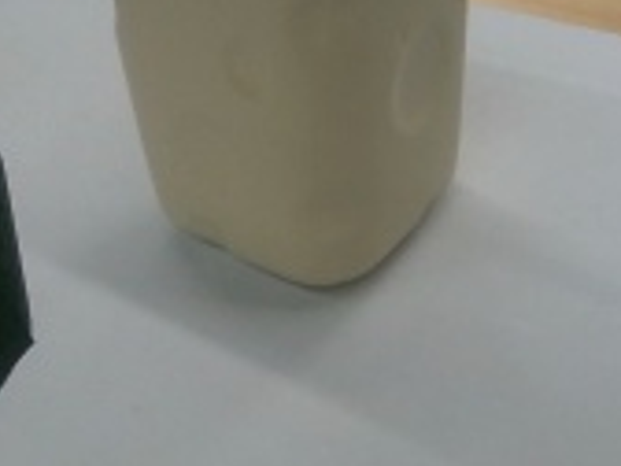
Input: From the camera's point of view, is the point at (489,157) or the cup at (290,57) farther away? Reply in plain English.
Output: That would be the point at (489,157).
Input: how far is it the point at (463,345) to the cup at (290,57)
Answer in centimeters. Reply in plain English.
Output: ~9.4 cm
Input: Depth reading at the point at (548,331), in centimeters? Reply in plain English.
Output: The point at (548,331) sits about 22.5 cm away.
Input: Which of the point at (534,94) or the point at (463,345) is the shorter distance from the camera? Reply in plain English.
Output: The point at (463,345), by the look of it.
Input: I'm wondering how far the point at (548,331) is from the point at (489,157). Answer in centimeters. Reply in plain English.
Output: Somewhere around 8.5 cm.
